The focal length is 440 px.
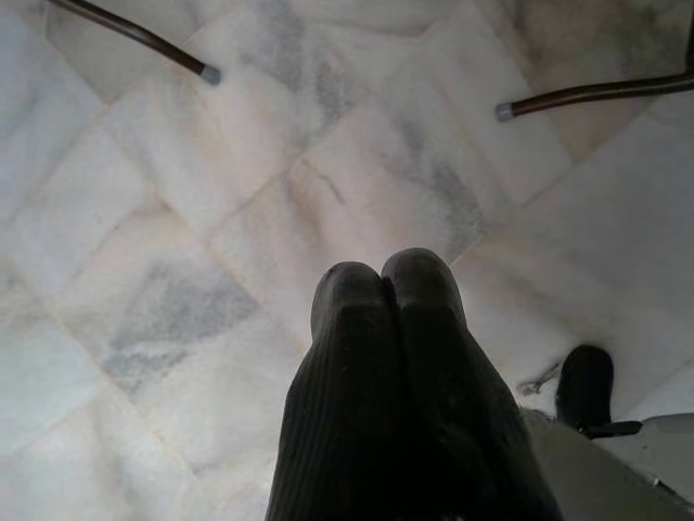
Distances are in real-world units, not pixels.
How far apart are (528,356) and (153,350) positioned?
22.38 inches

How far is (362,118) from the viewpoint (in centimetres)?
68.8

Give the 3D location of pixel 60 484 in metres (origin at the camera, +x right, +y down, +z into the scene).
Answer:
(-0.448, 0.348, 0.681)

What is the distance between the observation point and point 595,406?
1.924ft

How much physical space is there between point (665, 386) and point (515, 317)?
231 millimetres

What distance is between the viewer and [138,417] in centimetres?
67.9

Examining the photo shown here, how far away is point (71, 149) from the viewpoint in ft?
2.35

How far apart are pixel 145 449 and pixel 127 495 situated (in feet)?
0.24

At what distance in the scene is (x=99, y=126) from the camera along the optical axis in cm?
71.7

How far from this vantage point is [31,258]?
0.71 m

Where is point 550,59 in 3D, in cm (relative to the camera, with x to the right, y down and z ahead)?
(31.2, -31.1, 68.0)

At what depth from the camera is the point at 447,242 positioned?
0.66m

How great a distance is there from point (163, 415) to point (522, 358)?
1.800ft

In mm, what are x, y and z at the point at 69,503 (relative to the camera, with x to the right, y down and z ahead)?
(-431, 375, 679)

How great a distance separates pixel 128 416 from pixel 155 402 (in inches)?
1.90

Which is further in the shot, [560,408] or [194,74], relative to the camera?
[194,74]

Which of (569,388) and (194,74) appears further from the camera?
(194,74)

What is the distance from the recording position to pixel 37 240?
0.71 meters

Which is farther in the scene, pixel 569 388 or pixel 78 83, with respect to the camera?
pixel 78 83

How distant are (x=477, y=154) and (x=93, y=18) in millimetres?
577

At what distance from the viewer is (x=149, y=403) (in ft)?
2.23
